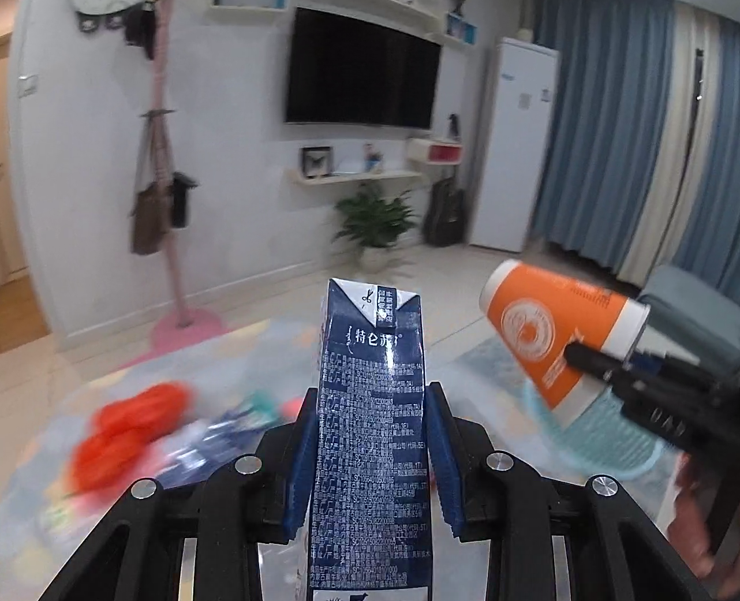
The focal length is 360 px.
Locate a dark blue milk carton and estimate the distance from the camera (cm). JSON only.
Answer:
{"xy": [370, 447], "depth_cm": 10.6}

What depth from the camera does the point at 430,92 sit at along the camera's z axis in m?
1.97

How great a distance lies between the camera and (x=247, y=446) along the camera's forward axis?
0.747ft

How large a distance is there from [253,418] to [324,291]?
1.71m

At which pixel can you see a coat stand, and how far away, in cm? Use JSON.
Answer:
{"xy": [168, 158], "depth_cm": 112.7}

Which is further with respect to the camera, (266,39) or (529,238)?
(529,238)

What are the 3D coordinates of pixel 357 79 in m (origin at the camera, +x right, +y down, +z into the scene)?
(-0.071, -1.181, 1.634)

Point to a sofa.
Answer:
(722,320)

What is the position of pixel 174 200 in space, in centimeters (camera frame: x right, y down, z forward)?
(-76.2, -39.5, 119.8)

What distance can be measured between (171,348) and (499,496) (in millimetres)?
1584

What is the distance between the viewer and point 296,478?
8.1 cm

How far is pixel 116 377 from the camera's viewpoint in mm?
311

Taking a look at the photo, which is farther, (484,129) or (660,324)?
(484,129)

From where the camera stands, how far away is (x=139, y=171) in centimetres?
111.5

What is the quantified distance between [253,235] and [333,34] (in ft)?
3.74

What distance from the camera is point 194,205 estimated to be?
1490 millimetres

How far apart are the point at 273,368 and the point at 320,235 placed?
1.76 meters

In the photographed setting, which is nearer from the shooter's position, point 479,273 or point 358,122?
point 358,122

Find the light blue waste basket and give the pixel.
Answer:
(601, 441)

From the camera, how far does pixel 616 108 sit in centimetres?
188.4

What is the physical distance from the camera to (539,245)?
279.8 centimetres
